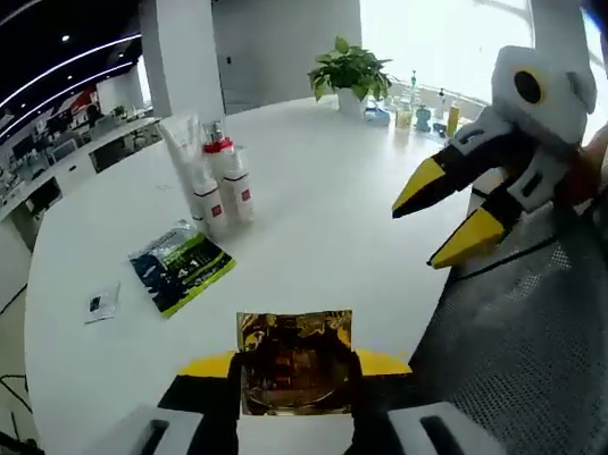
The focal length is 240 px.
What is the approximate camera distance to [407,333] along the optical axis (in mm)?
212

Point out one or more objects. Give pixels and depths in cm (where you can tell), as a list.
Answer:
- grey mesh chair (536, 377)
- counter (326, 229): 34.8 cm
- small card (101, 300): 24.3 cm
- potted plant (349, 70): 87.2 cm
- dark green-and-black packet (182, 269): 28.8 cm
- gold foil sachet (296, 360): 10.3 cm

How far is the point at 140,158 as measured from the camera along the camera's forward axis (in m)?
0.752

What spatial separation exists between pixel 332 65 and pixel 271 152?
0.623 m

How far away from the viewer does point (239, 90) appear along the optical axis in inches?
119.70

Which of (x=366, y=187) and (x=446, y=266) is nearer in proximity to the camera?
(x=446, y=266)

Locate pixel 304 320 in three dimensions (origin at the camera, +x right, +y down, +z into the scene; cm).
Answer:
(0.0, 4.5, 11.0)

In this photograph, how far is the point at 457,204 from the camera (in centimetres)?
39.6

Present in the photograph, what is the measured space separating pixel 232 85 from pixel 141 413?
12.708 ft

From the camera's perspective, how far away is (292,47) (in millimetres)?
2312

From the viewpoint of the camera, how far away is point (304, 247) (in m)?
0.319

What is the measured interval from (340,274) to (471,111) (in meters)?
2.178

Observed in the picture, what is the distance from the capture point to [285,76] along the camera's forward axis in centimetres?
260.4

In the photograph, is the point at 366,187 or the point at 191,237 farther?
the point at 366,187

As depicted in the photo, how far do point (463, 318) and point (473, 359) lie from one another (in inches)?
2.07

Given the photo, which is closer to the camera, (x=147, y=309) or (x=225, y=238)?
(x=147, y=309)

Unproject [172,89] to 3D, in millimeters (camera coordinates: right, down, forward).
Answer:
(-1387, -1534, 1989)

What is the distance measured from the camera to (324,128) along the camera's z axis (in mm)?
791
